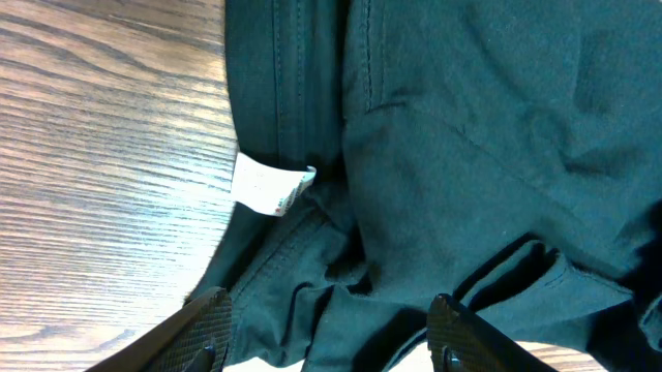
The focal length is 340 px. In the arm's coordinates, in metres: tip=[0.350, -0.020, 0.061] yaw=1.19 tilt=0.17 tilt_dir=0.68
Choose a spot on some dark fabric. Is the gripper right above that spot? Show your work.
Dark fabric: at (468, 110)
Where the gripper would land: (308, 190)
Gap right in the picture: about 0.067 m
Gap up in the picture: about 0.034 m
Picture right, in the arm's axes = (cos(yaw), sin(yaw)) = (cos(1.19), sin(1.19)) = (0.372, 0.928)
Picture up, in the arm's axes = (-sin(yaw), cos(yaw)) = (-0.928, 0.372)
Move = gap right * picture right + gap up * picture up = 0.067 * (0.372, 0.928) + 0.034 * (-0.928, 0.372) = (-0.007, 0.075) m
New position = tip + move = (0.350, -0.020) + (-0.007, 0.075) = (0.343, 0.055) m
Distance to move = sqrt((-0.007)^2 + 0.075^2) = 0.075 m
Lined up (within 0.02 m)? 0.075 >= 0.02, so no
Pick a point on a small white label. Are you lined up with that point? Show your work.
Small white label: at (267, 187)
Where the gripper would land: (308, 190)
Gap right in the picture: about -0.019 m
Gap up in the picture: about 0.001 m
Picture right, in the arm's axes = (cos(yaw), sin(yaw)) = (cos(1.19), sin(1.19)) = (0.372, 0.928)
Picture up, in the arm's axes = (-sin(yaw), cos(yaw)) = (-0.928, 0.372)
Move = gap right * picture right + gap up * picture up = -0.019 * (0.372, 0.928) + 0.001 * (-0.928, 0.372) = (-0.008, -0.017) m
New position = tip + move = (0.350, -0.020) + (-0.008, -0.017) = (0.342, -0.037) m
Distance to move = sqrt((-0.008)^2 + (-0.017)^2) = 0.019 m
Lined up (within 0.02 m)? 0.019 < 0.02, so yes
